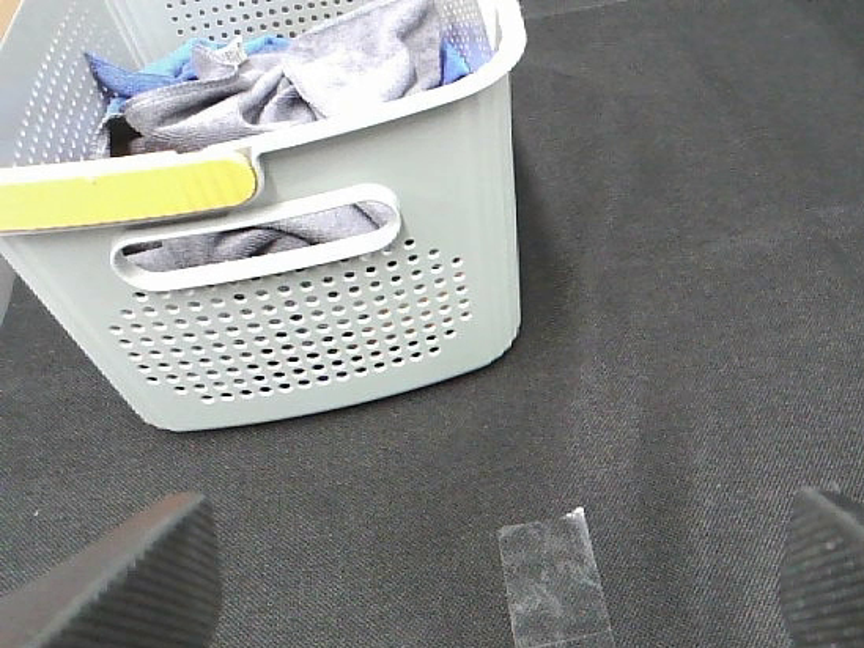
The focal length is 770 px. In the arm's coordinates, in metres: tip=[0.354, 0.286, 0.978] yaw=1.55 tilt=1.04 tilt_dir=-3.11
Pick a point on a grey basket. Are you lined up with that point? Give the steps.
Grey basket: at (317, 323)
Spot straight below the gripper: below the picture
Gap right in the picture ≈ -0.103 m
Gap up in the picture ≈ 0.198 m
Picture right, in the arm's axes = (cos(yaw), sin(yaw)) = (cos(1.55), sin(1.55)) = (0.021, 1.000)
Picture up, in the arm's axes = (-sin(yaw), cos(yaw)) = (-1.000, 0.021)
Move = gap right * picture right + gap up * picture up = -0.103 * (0.021, 1.000) + 0.198 * (-1.000, 0.021) = (-0.200, -0.099) m
New position = tip + move = (0.354, 0.286) + (-0.200, -0.099) = (0.154, 0.187) m
Length of the move = sqrt((-0.200)^2 + (-0.099)^2) = 0.223 m
Lined up (within 0.02 m)? 0.223 >= 0.02, so no
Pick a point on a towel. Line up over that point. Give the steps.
Towel: at (291, 95)
Spot straight below the gripper: below the picture
Gap right in the picture ≈ -0.138 m
Gap up in the picture ≈ 0.366 m
Picture right, in the arm's axes = (cos(yaw), sin(yaw)) = (cos(1.55), sin(1.55)) = (0.021, 1.000)
Picture up, in the arm's axes = (-sin(yaw), cos(yaw)) = (-1.000, 0.021)
Move = gap right * picture right + gap up * picture up = -0.138 * (0.021, 1.000) + 0.366 * (-1.000, 0.021) = (-0.369, -0.130) m
New position = tip + move = (0.354, 0.286) + (-0.369, -0.130) = (-0.015, 0.156) m
Length of the move = sqrt((-0.369)^2 + (-0.130)^2) = 0.391 m
Lined up before moving (within 0.02 m)? 0.391 >= 0.02, so no
